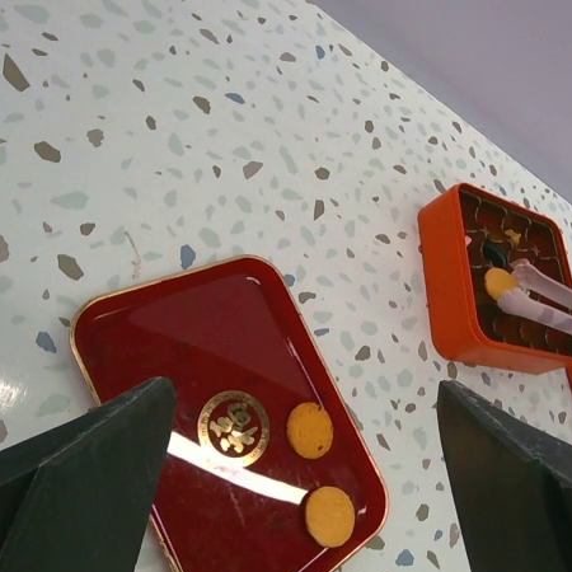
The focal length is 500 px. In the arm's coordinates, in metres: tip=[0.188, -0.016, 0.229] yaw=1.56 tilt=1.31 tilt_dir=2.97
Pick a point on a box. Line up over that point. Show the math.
Box: at (445, 286)
Going straight down, the gripper lands at: (143, 466)
Offset right in the picture: about 0.263 m
Offset up in the picture: about 0.186 m
Picture right, in the arm's axes = (cos(yaw), sin(yaw)) = (cos(1.56), sin(1.56)) = (0.011, 1.000)
Picture up, in the arm's axes = (-sin(yaw), cos(yaw)) = (-1.000, 0.011)
Move = offset right * picture right + offset up * picture up = 0.263 * (0.011, 1.000) + 0.186 * (-1.000, 0.011) = (-0.183, 0.265) m
Target = tip + move = (0.188, -0.016) + (-0.183, 0.265) = (0.005, 0.249) m
Distance to move = sqrt((-0.183)^2 + 0.265^2) = 0.322 m
Lined up already (within 0.02 m)? 0.322 >= 0.02, so no
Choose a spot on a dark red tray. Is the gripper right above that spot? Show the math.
Dark red tray: at (173, 345)
Going straight down, the gripper lands at: (143, 466)
Offset right in the picture: about 0.009 m
Offset up in the picture: about 0.085 m
Picture right, in the arm's axes = (cos(yaw), sin(yaw)) = (cos(1.56), sin(1.56)) = (0.011, 1.000)
Picture up, in the arm's axes = (-sin(yaw), cos(yaw)) = (-1.000, 0.011)
Move = offset right * picture right + offset up * picture up = 0.009 * (0.011, 1.000) + 0.085 * (-1.000, 0.011) = (-0.085, 0.010) m
Target = tip + move = (0.188, -0.016) + (-0.085, 0.010) = (0.103, -0.006) m
Distance to move = sqrt((-0.085)^2 + 0.010^2) = 0.086 m
Lined up (within 0.02 m)? 0.086 >= 0.02, so no
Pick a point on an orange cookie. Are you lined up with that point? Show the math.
Orange cookie: at (501, 284)
Going straight down, the gripper lands at: (143, 466)
Offset right in the picture: about 0.290 m
Offset up in the picture: about 0.176 m
Picture right, in the arm's axes = (cos(yaw), sin(yaw)) = (cos(1.56), sin(1.56)) = (0.011, 1.000)
Picture up, in the arm's axes = (-sin(yaw), cos(yaw)) = (-1.000, 0.011)
Move = offset right * picture right + offset up * picture up = 0.290 * (0.011, 1.000) + 0.176 * (-1.000, 0.011) = (-0.173, 0.292) m
Target = tip + move = (0.188, -0.016) + (-0.173, 0.292) = (0.015, 0.276) m
Distance to move = sqrt((-0.173)^2 + 0.292^2) = 0.339 m
Lined up (within 0.02 m)? 0.339 >= 0.02, so no
